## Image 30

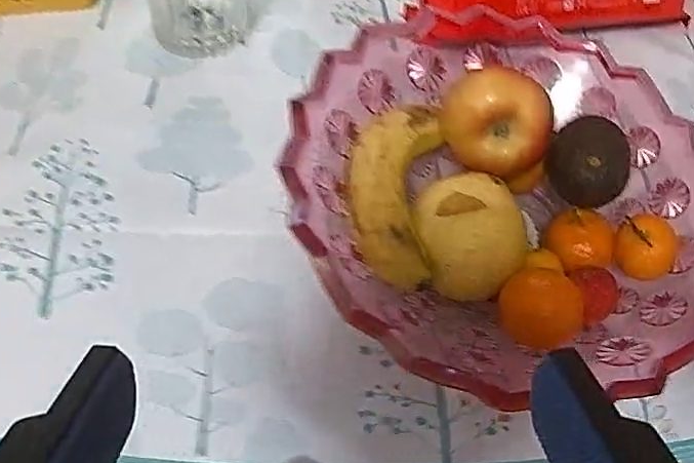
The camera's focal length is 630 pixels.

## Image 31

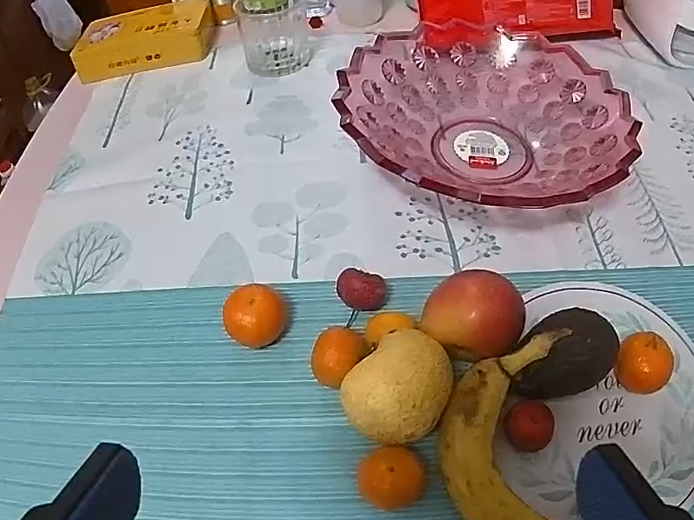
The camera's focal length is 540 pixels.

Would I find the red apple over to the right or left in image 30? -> right
